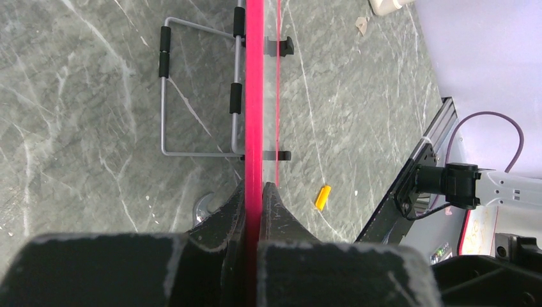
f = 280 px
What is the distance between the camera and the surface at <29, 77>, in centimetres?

23.6

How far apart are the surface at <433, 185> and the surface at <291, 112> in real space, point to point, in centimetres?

39.5

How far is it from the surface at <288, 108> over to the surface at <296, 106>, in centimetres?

1.7

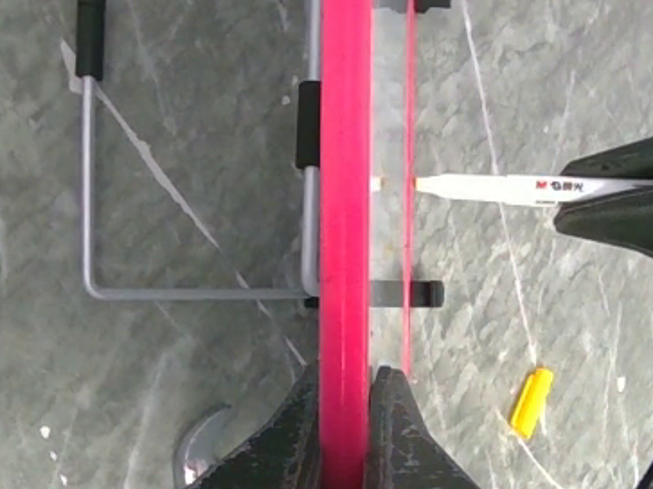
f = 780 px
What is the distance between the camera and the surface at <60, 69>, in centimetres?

30.5

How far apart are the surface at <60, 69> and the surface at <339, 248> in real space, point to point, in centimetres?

23.7

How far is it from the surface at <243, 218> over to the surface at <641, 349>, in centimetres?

31.8

